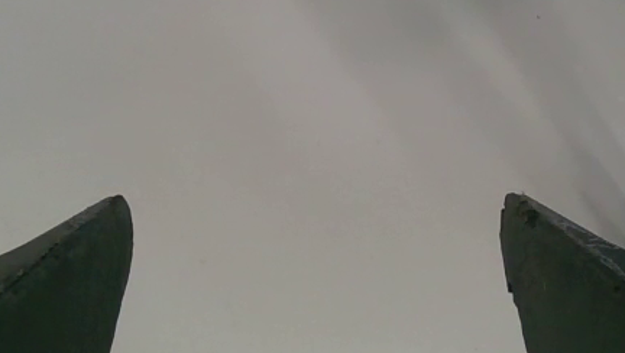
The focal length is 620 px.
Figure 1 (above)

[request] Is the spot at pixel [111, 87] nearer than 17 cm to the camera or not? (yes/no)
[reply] No
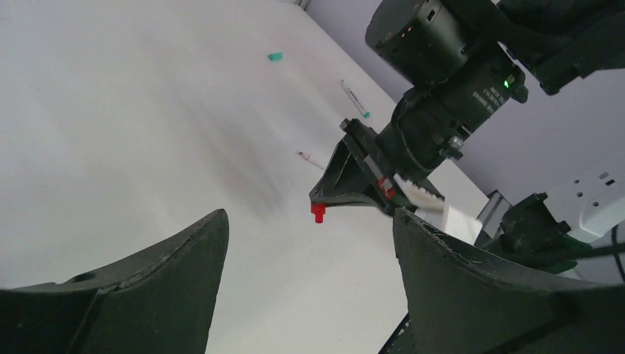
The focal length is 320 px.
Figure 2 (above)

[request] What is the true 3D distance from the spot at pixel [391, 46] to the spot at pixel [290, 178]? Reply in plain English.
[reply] About 24.1 cm.
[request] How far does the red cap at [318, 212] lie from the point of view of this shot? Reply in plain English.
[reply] It's 34.1 cm away.
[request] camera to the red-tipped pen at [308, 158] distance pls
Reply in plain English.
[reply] That's 46.1 cm.
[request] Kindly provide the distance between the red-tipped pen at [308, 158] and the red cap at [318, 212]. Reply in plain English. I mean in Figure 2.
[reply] Roughly 13.8 cm in a straight line.
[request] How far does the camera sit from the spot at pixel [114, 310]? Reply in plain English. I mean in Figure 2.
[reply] The spot at pixel [114, 310] sits about 6.4 cm away.
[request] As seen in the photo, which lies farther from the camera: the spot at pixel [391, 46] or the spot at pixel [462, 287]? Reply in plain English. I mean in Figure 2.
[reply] Looks like the spot at pixel [391, 46].
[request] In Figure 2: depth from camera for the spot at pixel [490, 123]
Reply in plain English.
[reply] I'd say 70.4 cm.
